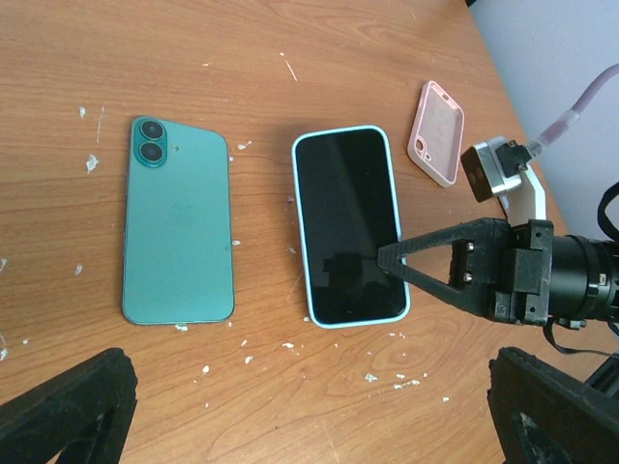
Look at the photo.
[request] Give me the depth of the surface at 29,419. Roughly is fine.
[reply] approximately 6 cm
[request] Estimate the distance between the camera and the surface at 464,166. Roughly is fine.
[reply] approximately 30 cm
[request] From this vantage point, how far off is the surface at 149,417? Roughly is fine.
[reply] approximately 22 cm
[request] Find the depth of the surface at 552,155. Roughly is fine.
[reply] approximately 67 cm
